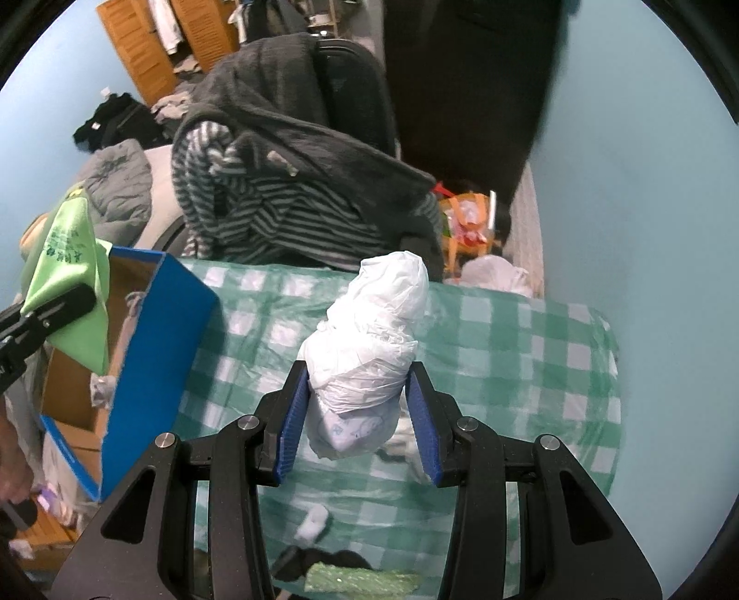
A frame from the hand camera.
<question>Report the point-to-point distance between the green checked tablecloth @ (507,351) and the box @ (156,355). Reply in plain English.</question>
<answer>In the real scene, the green checked tablecloth @ (507,351) and the box @ (156,355) are separated by 385 mm, point to point.</answer>
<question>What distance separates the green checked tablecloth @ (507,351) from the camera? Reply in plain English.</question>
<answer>The estimated depth of the green checked tablecloth @ (507,351) from the camera is 275 mm.</answer>
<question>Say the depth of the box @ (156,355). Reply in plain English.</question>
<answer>The distance from the camera to the box @ (156,355) is 257 mm.</answer>
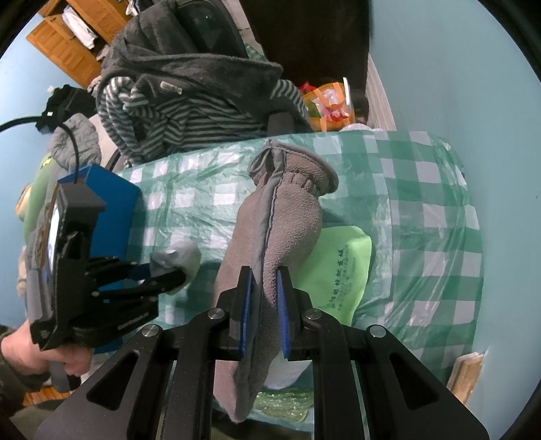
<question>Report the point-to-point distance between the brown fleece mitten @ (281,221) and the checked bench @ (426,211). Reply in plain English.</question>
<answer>In the real scene, the brown fleece mitten @ (281,221) and the checked bench @ (426,211) are separated by 198 mm, point to point.</answer>
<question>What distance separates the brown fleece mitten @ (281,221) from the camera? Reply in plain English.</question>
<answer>The estimated depth of the brown fleece mitten @ (281,221) from the camera is 135 mm.</answer>
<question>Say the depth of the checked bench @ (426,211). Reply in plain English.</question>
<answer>The distance from the camera to the checked bench @ (426,211) is 209 mm.</answer>
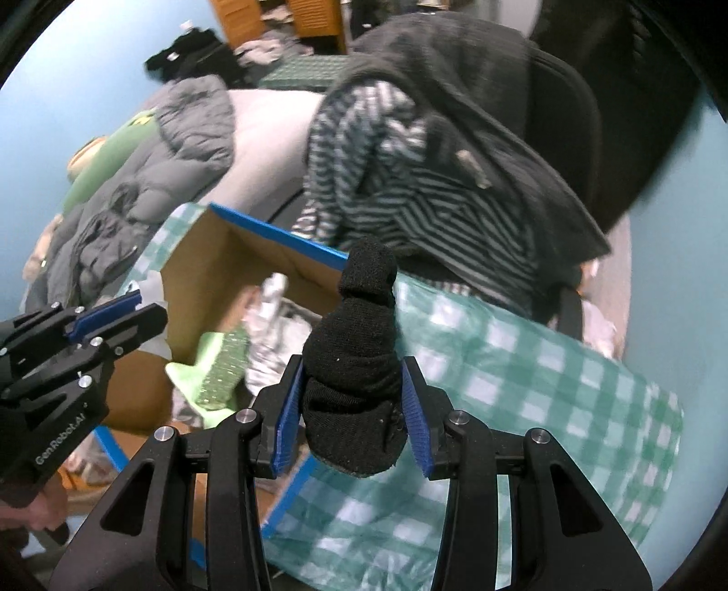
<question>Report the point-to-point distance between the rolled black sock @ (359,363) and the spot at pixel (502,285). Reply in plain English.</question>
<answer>In the real scene, the rolled black sock @ (359,363) and the spot at pixel (502,285) are separated by 470 mm, point to point.</answer>
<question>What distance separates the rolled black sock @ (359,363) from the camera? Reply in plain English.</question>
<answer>The estimated depth of the rolled black sock @ (359,363) from the camera is 102 mm.</answer>
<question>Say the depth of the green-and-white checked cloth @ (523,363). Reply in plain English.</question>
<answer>The distance from the camera to the green-and-white checked cloth @ (523,363) is 260 mm.</answer>
